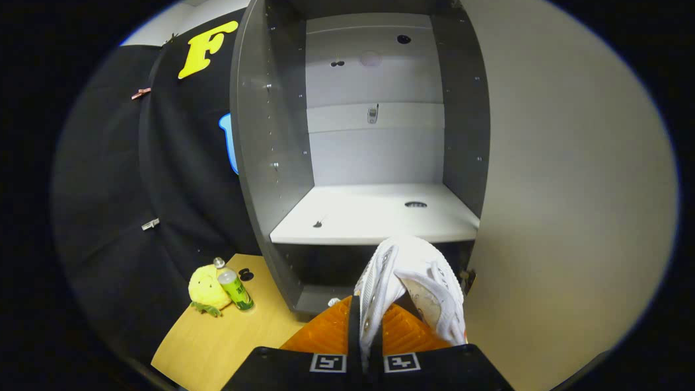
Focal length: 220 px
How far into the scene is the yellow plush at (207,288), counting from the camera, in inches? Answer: 17.3 in
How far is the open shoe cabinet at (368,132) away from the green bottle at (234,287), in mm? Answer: 529 mm
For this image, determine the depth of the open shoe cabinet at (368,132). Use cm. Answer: 47.5 cm
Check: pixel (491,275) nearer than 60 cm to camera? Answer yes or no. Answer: Yes
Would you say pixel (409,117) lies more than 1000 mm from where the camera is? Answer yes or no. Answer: No
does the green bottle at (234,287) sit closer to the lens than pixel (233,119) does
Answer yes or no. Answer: No
